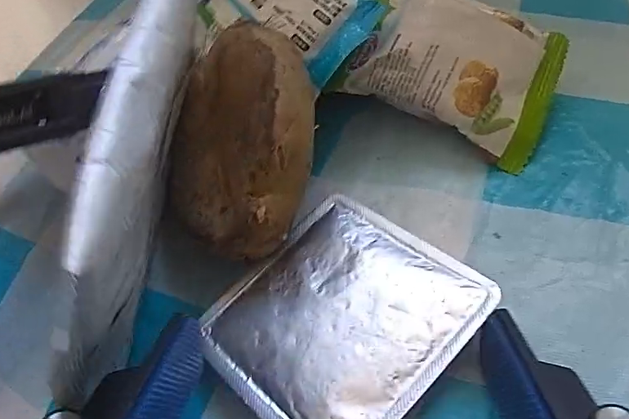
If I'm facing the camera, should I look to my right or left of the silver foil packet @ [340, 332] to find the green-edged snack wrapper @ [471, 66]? left
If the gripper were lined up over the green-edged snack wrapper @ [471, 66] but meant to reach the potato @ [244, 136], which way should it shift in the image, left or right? left
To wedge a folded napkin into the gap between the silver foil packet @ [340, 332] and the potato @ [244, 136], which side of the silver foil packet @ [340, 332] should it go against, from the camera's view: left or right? left
